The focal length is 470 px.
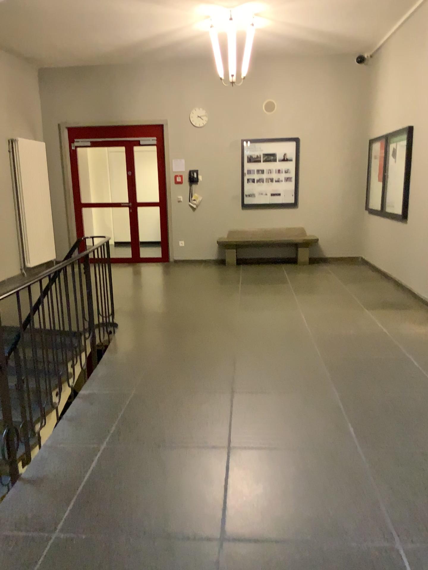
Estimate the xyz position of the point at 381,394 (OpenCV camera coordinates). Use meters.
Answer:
(1.12, 0.77, 3.16)

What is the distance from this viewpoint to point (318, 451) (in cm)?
251

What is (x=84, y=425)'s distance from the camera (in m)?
2.85

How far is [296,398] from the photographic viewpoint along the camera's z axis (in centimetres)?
313

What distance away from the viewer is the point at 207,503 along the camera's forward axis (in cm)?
212

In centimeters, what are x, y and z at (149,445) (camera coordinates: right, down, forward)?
(-35, 92, 260)

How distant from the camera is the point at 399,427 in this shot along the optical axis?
2.73m

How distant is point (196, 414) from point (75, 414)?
0.76 metres

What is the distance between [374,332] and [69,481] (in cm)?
312

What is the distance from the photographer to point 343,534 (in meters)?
1.91

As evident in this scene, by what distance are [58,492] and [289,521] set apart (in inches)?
42.3

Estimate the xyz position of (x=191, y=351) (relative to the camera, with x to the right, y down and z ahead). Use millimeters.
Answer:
(-182, 622, 4016)

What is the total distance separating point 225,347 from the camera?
4.11m

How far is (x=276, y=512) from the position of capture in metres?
2.05

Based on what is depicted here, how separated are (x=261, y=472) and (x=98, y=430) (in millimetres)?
1021

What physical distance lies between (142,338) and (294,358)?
1421 millimetres

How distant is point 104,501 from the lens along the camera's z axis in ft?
7.04
